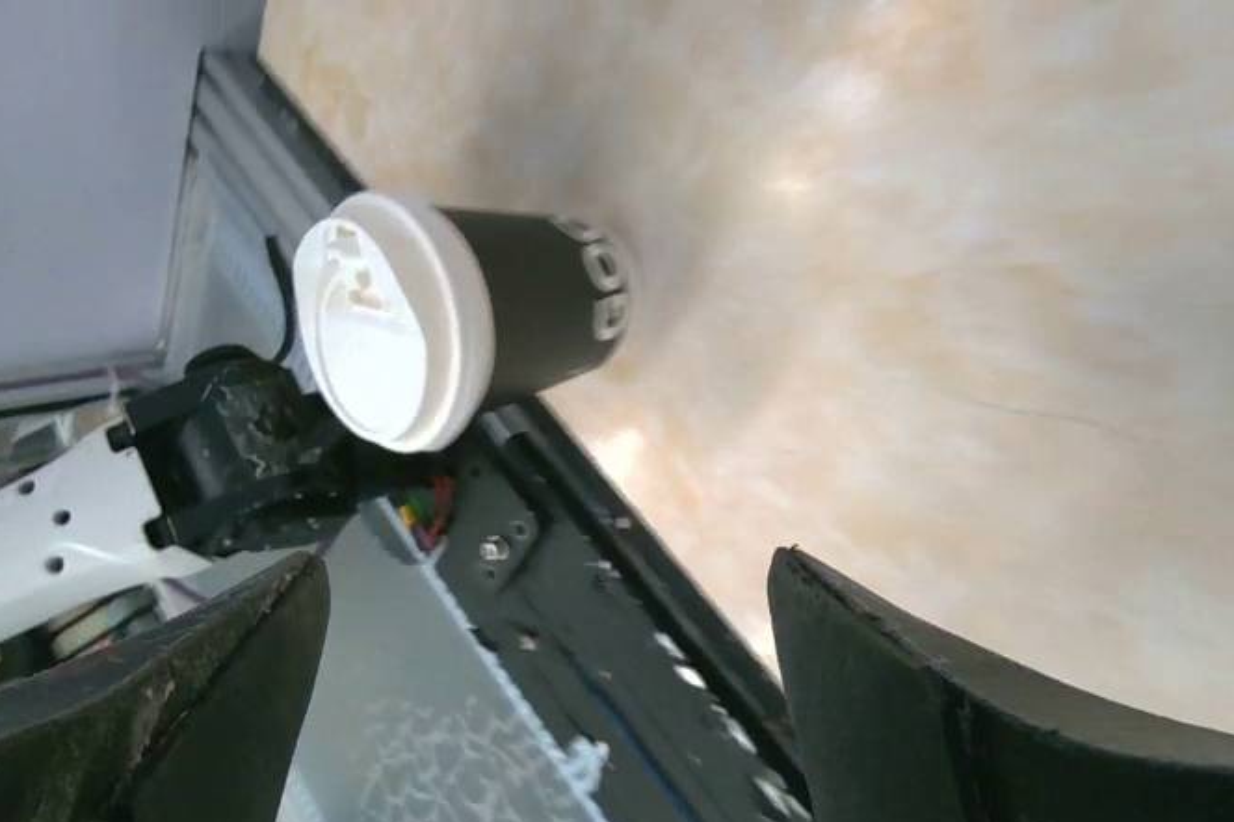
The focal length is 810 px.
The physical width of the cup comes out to 8.1 cm.
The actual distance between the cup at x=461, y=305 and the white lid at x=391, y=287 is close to 2.2 cm.
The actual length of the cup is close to 12.1 cm.
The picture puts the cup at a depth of 25.2 cm.
